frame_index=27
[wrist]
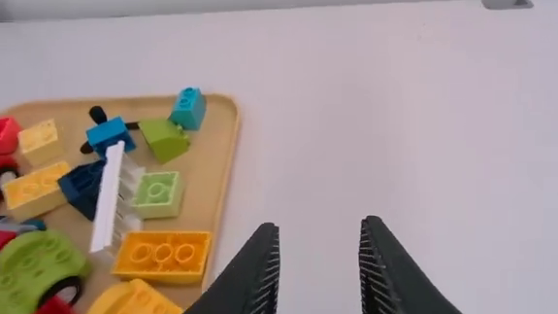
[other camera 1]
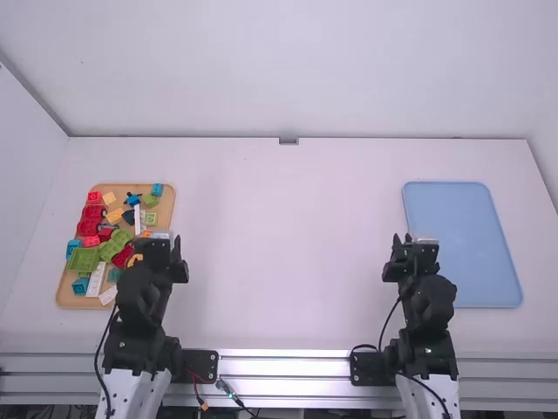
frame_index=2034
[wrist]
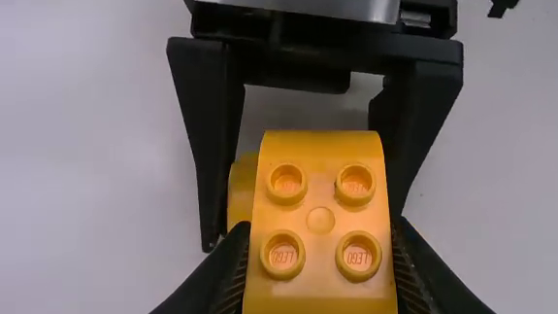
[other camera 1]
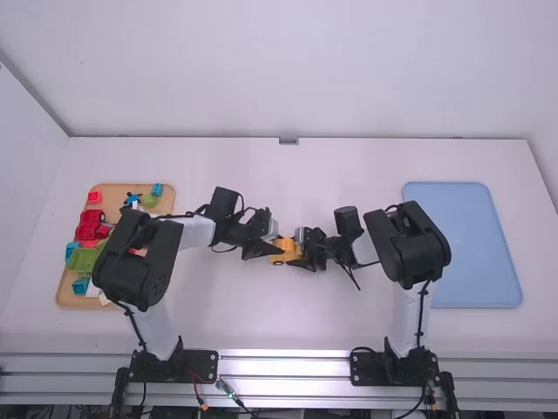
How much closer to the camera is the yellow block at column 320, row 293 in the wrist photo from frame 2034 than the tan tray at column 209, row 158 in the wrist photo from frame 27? 11.0 inches
